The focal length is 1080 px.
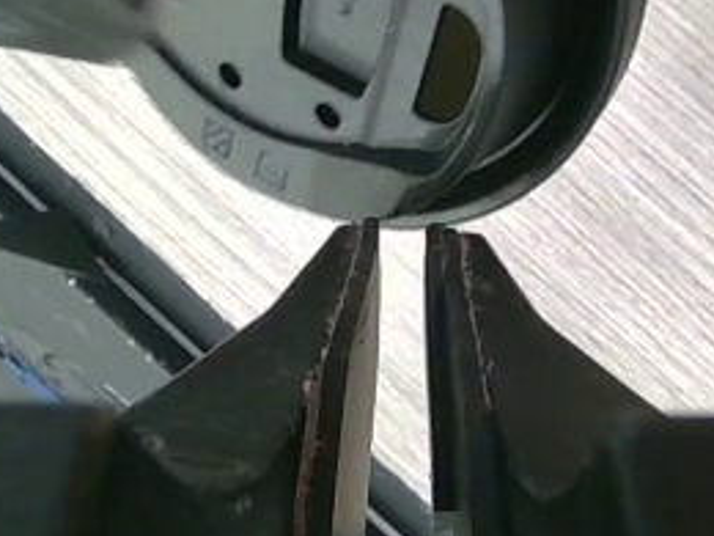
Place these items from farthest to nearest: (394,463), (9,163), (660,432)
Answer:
(9,163), (394,463), (660,432)

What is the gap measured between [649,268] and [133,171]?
163 mm

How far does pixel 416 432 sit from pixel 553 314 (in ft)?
0.233

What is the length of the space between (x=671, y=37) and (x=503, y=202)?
0.319 ft

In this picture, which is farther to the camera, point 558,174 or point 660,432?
point 558,174

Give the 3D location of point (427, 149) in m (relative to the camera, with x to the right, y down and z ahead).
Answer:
(0.010, -0.016, 0.148)

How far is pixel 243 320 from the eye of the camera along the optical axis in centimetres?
34.8

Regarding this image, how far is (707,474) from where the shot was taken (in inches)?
1.35

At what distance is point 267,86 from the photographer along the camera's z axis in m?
0.160

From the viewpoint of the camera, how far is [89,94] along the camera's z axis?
1.084ft

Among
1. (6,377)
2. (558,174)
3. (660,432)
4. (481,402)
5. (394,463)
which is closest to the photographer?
(660,432)

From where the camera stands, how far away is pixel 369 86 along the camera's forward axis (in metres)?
0.149

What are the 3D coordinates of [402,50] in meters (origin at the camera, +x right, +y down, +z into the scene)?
(0.006, -0.029, 0.142)

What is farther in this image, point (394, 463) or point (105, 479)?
point (394, 463)

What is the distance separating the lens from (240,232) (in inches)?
12.92

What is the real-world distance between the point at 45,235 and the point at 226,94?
0.233m

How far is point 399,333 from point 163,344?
10.5cm

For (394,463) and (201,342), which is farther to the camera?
(201,342)

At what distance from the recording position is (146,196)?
0.341m

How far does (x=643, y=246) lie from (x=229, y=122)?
0.422 feet

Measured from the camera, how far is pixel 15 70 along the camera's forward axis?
0.342 m

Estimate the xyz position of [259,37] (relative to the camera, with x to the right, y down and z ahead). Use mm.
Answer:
(-14, -34, 155)

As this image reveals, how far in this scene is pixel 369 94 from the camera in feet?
0.491
